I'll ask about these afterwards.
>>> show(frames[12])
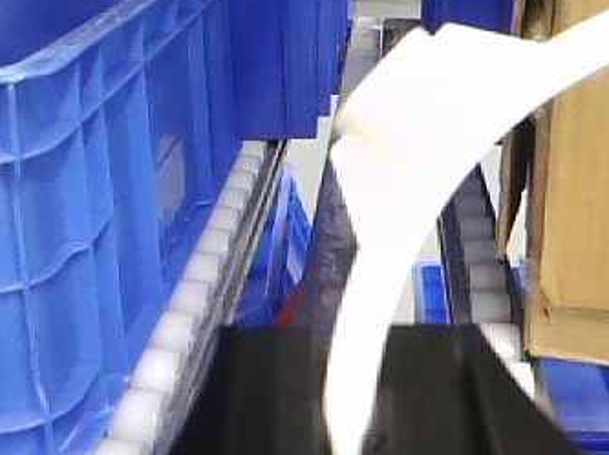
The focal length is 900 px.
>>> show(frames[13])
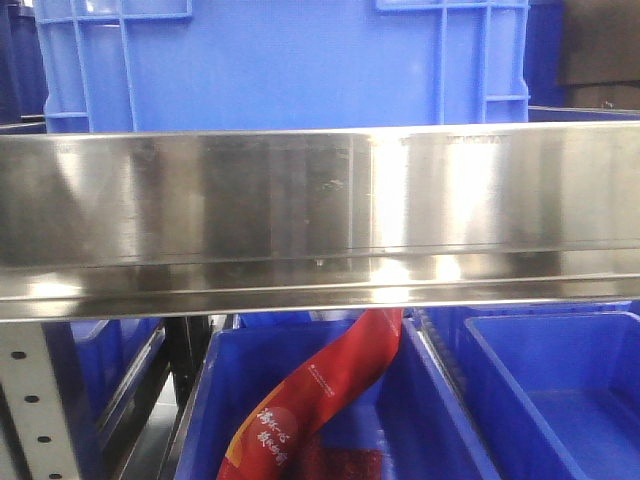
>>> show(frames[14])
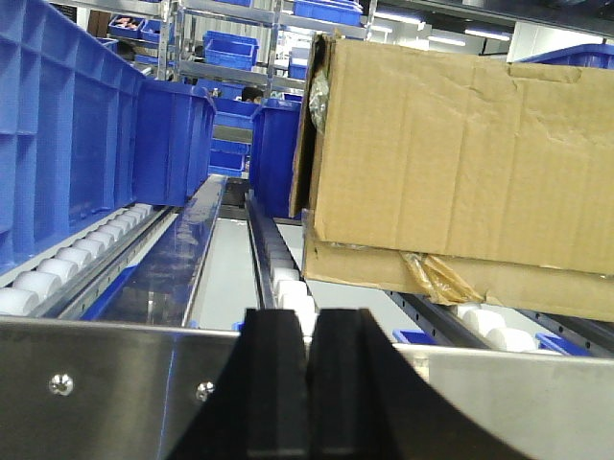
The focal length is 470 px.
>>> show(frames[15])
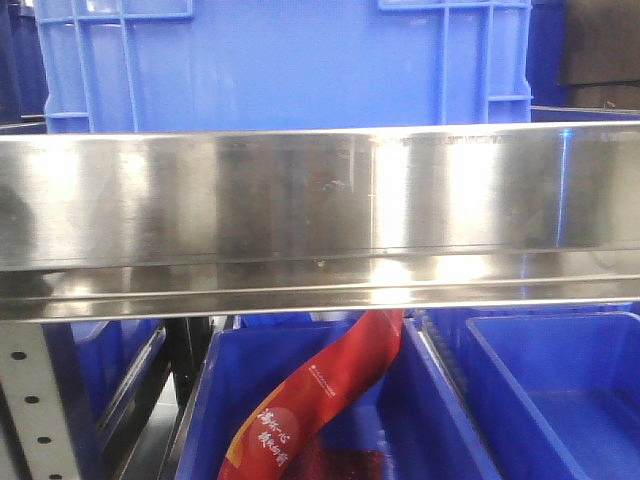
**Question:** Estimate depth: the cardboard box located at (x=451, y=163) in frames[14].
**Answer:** 36.9 cm

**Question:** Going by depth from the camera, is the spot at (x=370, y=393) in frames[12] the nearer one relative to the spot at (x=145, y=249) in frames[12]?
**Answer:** Yep

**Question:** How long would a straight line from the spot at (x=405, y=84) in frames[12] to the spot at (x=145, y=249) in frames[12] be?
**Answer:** 33.5 cm

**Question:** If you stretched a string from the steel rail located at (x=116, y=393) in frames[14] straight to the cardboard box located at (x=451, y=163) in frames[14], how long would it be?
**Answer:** 28.2 cm

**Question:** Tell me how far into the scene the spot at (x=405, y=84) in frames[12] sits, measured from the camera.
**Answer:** 12.4 cm

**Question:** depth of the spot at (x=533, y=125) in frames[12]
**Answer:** 44.3 cm

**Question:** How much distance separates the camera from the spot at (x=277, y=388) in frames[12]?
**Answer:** 9.8 cm

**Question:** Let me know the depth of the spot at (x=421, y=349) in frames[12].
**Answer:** 10.7 cm

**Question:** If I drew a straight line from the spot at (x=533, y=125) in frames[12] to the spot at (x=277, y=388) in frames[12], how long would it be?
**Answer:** 37.0 cm

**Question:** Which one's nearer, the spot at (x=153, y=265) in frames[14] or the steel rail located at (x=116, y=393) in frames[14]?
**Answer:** The steel rail located at (x=116, y=393) in frames[14]

